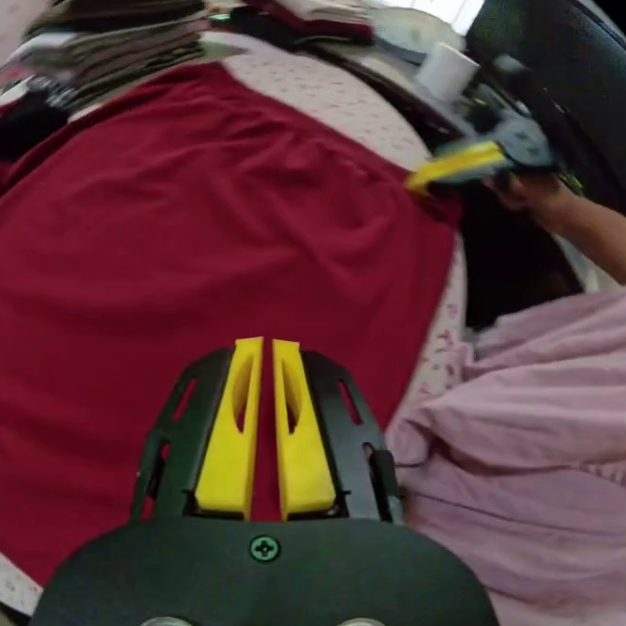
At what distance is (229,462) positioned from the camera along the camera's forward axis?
0.063 m

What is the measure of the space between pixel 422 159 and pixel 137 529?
0.464 m

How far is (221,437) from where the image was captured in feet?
0.229

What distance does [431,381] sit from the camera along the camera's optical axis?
226mm

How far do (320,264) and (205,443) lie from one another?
0.173 meters

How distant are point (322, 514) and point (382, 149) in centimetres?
39.5

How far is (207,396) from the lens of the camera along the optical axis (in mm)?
82

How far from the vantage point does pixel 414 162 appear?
1.108ft

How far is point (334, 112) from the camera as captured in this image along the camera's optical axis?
0.327m

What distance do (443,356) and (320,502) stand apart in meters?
0.218

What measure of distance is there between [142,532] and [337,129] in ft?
1.345

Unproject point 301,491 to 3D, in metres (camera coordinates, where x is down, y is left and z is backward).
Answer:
(0.046, 0.002, -0.059)

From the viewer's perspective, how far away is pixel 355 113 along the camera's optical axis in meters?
0.343

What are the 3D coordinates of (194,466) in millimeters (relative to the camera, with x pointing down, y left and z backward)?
(42, 31, -59)

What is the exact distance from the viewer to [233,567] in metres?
0.034

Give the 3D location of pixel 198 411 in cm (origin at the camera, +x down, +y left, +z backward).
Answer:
(3.2, 3.7, -7.6)

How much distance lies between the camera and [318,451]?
0.231ft
